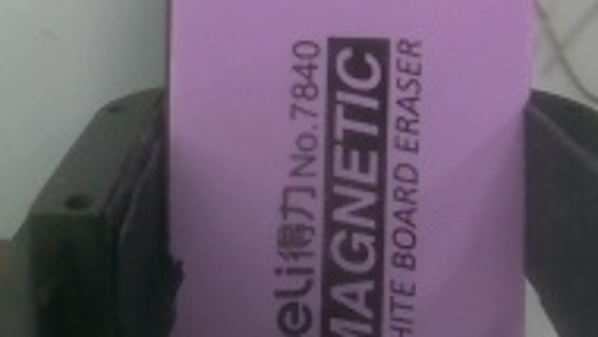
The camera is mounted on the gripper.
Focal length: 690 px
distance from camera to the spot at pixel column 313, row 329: 0.085 m
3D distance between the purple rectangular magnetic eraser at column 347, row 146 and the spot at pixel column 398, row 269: 0.016 m
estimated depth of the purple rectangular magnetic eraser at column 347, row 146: 0.085 m
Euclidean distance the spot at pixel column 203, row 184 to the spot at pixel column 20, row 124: 0.037 m
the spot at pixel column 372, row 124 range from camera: 0.085 m
